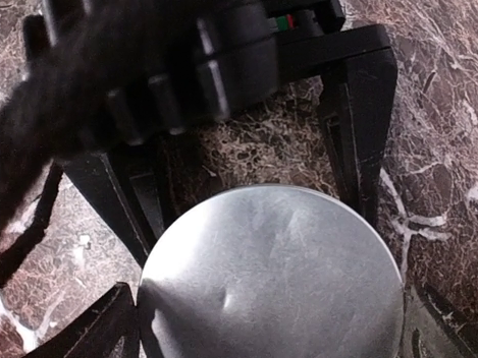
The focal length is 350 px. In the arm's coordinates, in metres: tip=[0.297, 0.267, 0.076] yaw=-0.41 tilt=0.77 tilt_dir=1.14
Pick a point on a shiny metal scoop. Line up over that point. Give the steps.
Shiny metal scoop: pixel (270, 278)
Where the gripper would land: (270, 305)
Offset right in the picture ~ 0.000 m
Offset up in the picture ~ 0.009 m
Picture right, in the arm's axes = (cos(yaw), sin(yaw)) = (cos(-0.41), sin(-0.41)) = (0.917, -0.399)
Picture up, in the arm's axes = (-sin(yaw), cos(yaw)) = (0.399, 0.917)
Move = offset right * picture right + offset up * picture up = 0.000 * (0.917, -0.399) + 0.009 * (0.399, 0.917) = (0.004, 0.008) m
New position = tip + move = (0.297, 0.267) + (0.004, 0.008) = (0.301, 0.275) m
Distance to move = sqrt(0.004**2 + 0.008**2) = 0.009 m
Lined up already (within 0.02 m)? 0.009 < 0.02, so yes
